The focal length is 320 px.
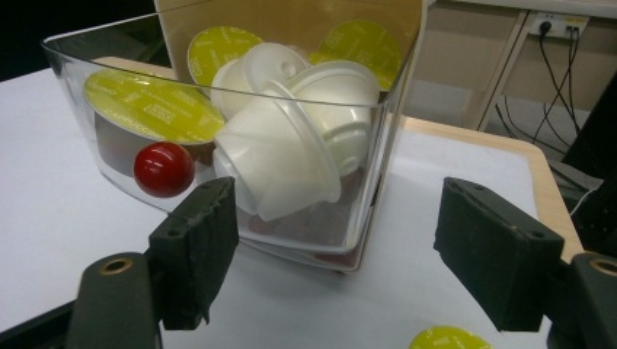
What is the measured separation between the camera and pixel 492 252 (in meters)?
0.076

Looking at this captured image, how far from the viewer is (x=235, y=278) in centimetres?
22.4

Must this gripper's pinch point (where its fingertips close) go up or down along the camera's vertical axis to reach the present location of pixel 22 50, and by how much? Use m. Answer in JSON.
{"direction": "up", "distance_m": 0.282}

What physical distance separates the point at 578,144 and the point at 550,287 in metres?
1.499

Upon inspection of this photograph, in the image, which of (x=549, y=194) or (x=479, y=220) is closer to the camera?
(x=479, y=220)

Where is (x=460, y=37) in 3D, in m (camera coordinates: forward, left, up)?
(1.346, -0.654, 0.589)

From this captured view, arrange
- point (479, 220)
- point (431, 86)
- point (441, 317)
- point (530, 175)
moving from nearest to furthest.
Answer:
point (479, 220) → point (441, 317) → point (530, 175) → point (431, 86)

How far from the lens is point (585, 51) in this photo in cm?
119.1

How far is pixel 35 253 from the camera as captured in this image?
0.760 ft

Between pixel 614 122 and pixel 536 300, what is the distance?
1457 millimetres

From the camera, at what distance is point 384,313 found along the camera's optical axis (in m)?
0.209

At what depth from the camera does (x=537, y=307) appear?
0.230 ft

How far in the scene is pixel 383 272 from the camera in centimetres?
23.4

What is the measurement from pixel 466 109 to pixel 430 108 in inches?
7.40

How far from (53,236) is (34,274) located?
3.5cm

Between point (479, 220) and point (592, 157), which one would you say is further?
point (592, 157)

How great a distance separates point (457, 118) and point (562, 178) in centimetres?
54.1

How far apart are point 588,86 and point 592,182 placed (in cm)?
40.1

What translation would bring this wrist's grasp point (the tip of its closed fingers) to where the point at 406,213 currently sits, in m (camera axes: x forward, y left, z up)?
(0.174, -0.080, -0.029)

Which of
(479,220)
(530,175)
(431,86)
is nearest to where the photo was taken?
(479,220)

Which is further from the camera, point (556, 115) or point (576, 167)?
point (556, 115)

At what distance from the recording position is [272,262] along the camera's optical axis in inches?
9.32

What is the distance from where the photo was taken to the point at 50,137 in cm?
35.5

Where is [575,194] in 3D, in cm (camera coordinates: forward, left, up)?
(133.6, -113.9, -8.5)

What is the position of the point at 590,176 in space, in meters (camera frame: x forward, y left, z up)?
(1.341, -1.205, -0.010)

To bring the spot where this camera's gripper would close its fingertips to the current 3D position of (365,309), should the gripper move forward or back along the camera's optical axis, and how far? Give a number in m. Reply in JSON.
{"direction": "forward", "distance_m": 0.098}

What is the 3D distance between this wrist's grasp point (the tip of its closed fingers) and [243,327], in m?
0.132
